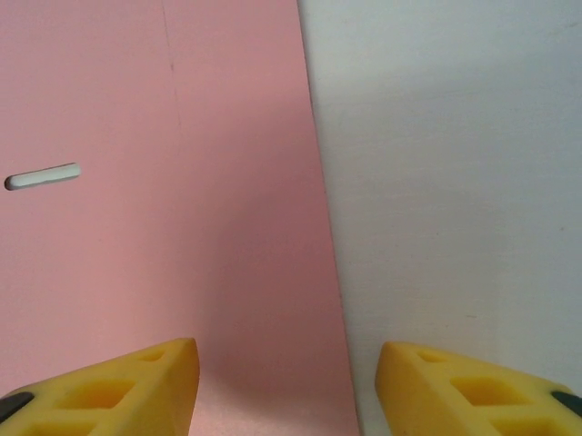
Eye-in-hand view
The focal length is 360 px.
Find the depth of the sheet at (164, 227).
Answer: Approximately 102 millimetres.
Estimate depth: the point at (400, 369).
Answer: Approximately 83 millimetres.
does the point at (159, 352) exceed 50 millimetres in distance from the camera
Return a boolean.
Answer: True
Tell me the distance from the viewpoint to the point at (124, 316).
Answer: Approximately 106 millimetres.
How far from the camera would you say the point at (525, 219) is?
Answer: Approximately 84 millimetres.
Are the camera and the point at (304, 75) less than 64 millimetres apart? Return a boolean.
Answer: False
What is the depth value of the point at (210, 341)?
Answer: Approximately 100 millimetres.
